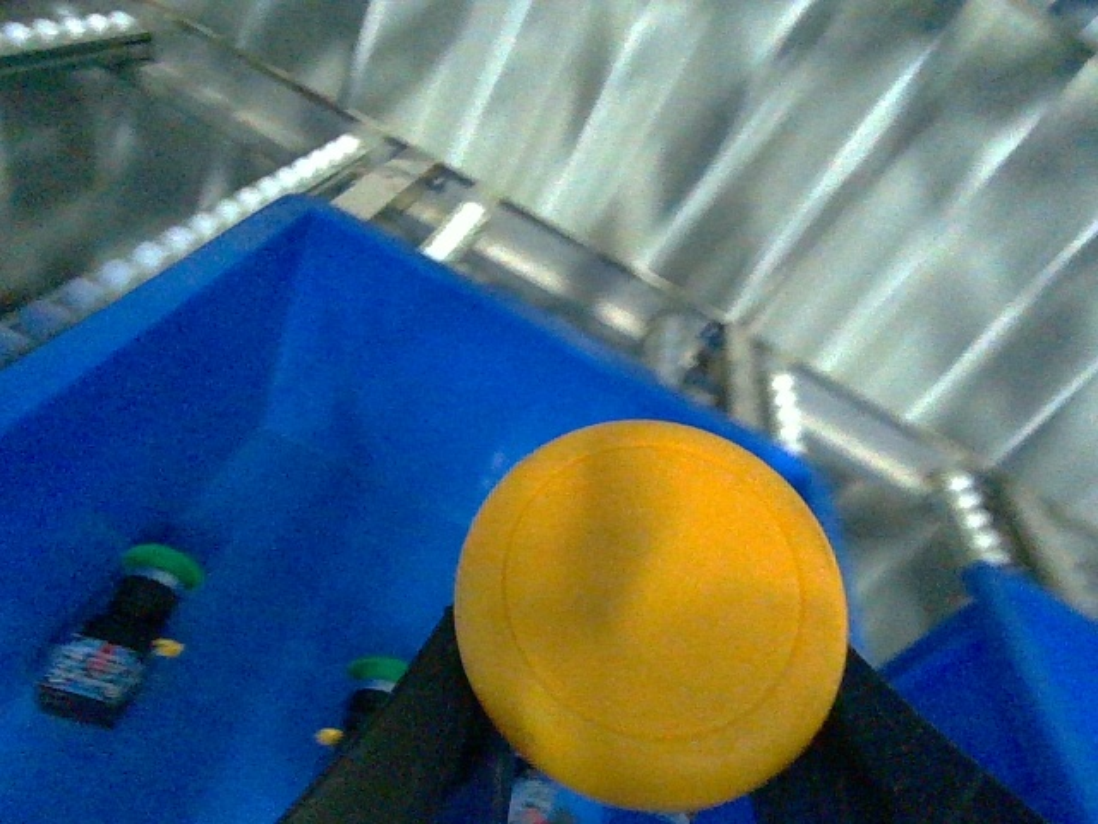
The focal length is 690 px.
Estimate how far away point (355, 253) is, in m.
0.379
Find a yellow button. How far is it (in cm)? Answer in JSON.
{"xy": [654, 582], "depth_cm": 6.8}
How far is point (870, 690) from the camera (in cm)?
7.1
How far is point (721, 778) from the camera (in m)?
0.064
